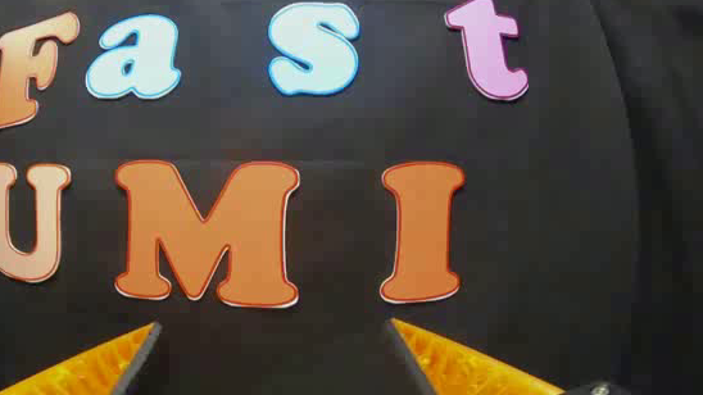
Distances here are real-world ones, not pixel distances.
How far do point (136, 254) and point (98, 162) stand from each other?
0.797 ft

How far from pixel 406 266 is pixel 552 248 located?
1.090 feet

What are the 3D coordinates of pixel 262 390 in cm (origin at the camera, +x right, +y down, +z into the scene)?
(-16.1, 46.0, 76.8)

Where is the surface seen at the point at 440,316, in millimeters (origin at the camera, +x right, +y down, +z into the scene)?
(188, 277, 816)

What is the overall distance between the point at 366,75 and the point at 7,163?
0.870 metres

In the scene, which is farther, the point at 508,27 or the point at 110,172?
the point at 508,27

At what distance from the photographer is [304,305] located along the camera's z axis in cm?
79.1

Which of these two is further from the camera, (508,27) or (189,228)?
(508,27)

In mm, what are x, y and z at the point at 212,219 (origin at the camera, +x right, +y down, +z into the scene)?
(-266, 53, 781)

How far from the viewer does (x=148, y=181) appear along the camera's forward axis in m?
0.772

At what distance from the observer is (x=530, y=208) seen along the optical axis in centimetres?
84.3

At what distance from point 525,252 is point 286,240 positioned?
1.627 feet

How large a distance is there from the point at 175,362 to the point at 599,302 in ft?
3.113

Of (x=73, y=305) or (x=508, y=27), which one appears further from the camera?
(x=508, y=27)

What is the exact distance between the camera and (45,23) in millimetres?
777

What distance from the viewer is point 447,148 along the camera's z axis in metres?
0.839

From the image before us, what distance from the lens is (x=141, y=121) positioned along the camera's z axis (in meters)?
0.788

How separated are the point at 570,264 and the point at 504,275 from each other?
0.553 ft

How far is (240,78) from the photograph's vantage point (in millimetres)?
813

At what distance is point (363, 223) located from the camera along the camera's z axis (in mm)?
811

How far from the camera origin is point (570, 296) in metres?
0.836
